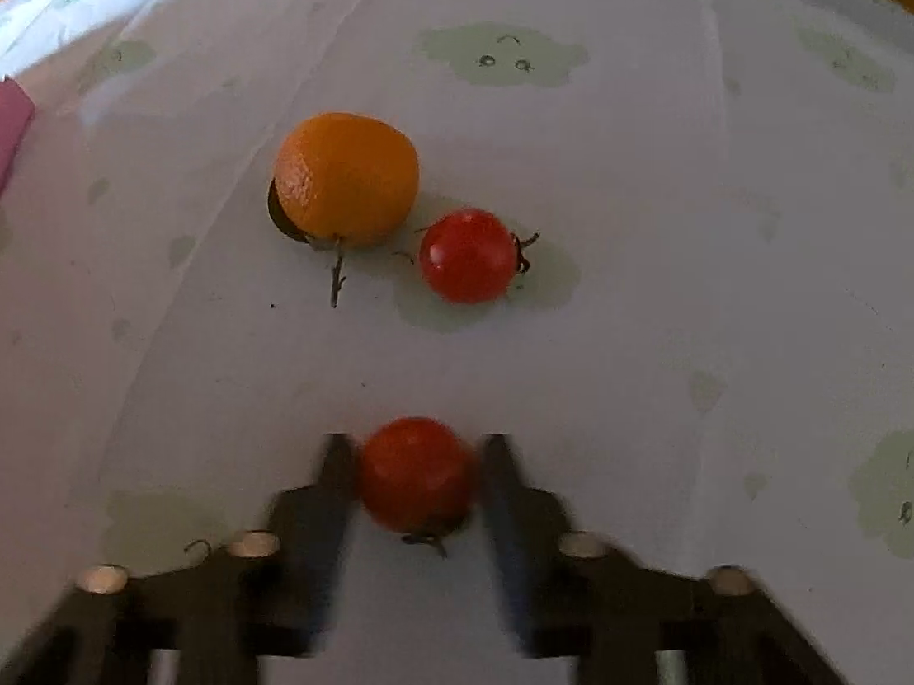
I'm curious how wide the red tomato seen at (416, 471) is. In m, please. 0.029 m
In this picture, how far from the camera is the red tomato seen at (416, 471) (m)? 0.105 m
